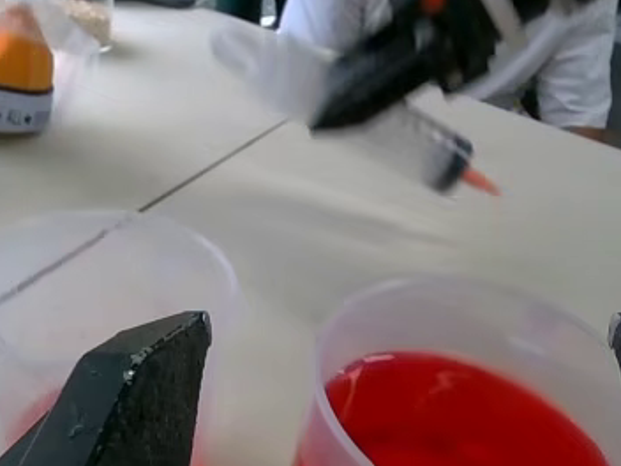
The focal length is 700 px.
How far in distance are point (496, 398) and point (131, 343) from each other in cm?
15.1

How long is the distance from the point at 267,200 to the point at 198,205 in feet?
0.145

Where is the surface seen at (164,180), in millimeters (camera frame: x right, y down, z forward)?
(-88, -31, 434)

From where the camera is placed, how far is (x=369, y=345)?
20.0 cm

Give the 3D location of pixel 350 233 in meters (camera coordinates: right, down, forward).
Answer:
(0.024, 0.001, 0.415)

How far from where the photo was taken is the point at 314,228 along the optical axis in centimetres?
41.4

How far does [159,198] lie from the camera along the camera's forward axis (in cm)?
41.9

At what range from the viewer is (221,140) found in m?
0.497

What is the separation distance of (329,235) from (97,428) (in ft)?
1.128

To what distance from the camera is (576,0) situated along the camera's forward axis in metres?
0.332

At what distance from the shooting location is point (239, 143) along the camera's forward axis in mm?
500

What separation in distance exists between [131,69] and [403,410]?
446 mm

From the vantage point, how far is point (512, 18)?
0.329 meters

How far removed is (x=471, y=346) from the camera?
0.699 feet

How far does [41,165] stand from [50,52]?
7.1 cm

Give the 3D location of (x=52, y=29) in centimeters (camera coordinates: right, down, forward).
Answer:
(-15.7, -12.4, 44.0)

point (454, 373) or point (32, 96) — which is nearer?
point (454, 373)

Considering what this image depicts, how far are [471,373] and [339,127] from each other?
0.180 metres

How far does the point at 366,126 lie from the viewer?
364mm
